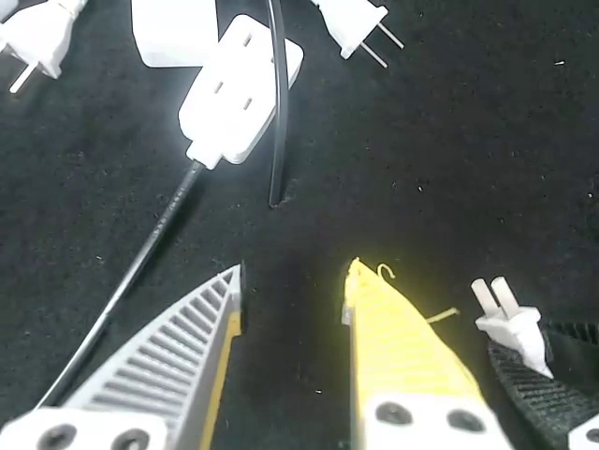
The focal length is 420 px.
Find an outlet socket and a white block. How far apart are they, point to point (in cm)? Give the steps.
Outlet socket: pixel (226, 102), depth: about 15.0 cm
White block: pixel (173, 33), depth: about 15.1 cm
Gap across the image: about 3.1 cm
Depth gap = 15.1 - 15.0 = 0.1 cm
Distance = sqrt(gap across the image^2 + depth gap^2) = sqrt(3.1^2 + 0.1^2) = 3.1 cm
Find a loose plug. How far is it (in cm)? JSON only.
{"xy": [43, 33], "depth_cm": 15.1}
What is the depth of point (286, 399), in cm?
15.8
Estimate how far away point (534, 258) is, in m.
0.182
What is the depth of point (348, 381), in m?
0.163
